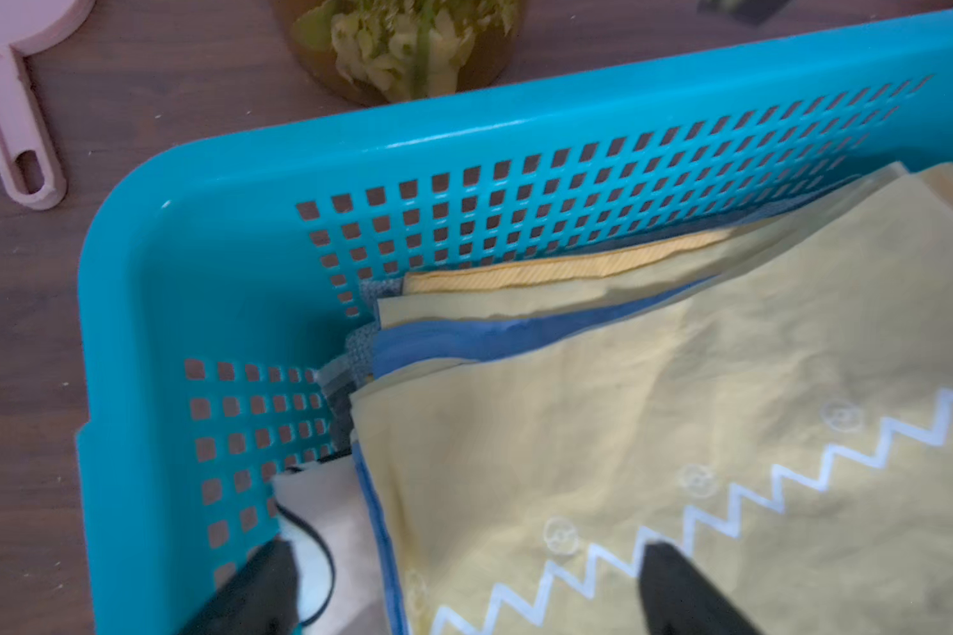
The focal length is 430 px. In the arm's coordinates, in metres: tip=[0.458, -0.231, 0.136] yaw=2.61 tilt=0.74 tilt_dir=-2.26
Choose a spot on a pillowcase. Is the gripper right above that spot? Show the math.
Pillowcase: at (720, 422)
Where the gripper would land: (445, 487)
Offset right in the image: about 0.104 m
Offset up in the image: about 0.019 m
Image right, in the arm's axes = (cos(yaw), sin(yaw)) = (cos(2.61), sin(2.61)) = (-0.862, 0.507)
Image up, in the arm's axes = (-sin(yaw), cos(yaw)) = (-0.507, -0.862)
Move = offset right * image right + offset up * image up = 0.104 * (-0.862, 0.507) + 0.019 * (-0.507, -0.862) = (-0.099, 0.036) m
Goal = tip + move = (0.458, -0.231) + (-0.099, 0.036) = (0.359, -0.195) m
Distance to move = sqrt((-0.099)^2 + 0.036^2) = 0.105 m
Lined up (within 0.02 m)? 0.105 >= 0.02, so no
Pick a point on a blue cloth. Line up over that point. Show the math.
Blue cloth: at (488, 335)
Where the gripper would land: (445, 487)
Offset right in the image: about 0.018 m
Offset up in the image: about 0.051 m
Image right, in the arm's axes = (cos(yaw), sin(yaw)) = (cos(2.61), sin(2.61)) = (-0.862, 0.507)
Image up, in the arm's axes = (-sin(yaw), cos(yaw)) = (-0.507, -0.862)
Move = offset right * image right + offset up * image up = 0.018 * (-0.862, 0.507) + 0.051 * (-0.507, -0.862) = (-0.041, -0.035) m
Goal = tip + move = (0.458, -0.231) + (-0.041, -0.035) = (0.417, -0.266) m
Distance to move = sqrt((-0.041)^2 + (-0.035)^2) = 0.054 m
Lined up before moving (within 0.02 m)? 0.054 >= 0.02, so no
